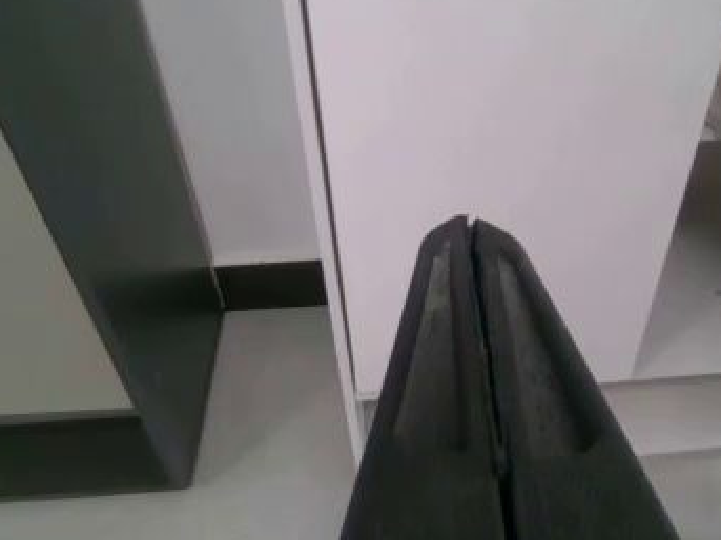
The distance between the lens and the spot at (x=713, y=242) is 64 centimeters.
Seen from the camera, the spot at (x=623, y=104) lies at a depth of 38 centimeters.
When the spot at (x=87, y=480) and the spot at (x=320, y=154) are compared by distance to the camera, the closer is the spot at (x=320, y=154).
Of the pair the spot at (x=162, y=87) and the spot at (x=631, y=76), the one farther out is the spot at (x=162, y=87).
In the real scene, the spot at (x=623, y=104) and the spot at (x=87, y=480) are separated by 55 centimeters, point to point.
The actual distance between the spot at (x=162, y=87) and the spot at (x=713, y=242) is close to 54 centimeters.
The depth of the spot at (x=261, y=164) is 70 centimeters.
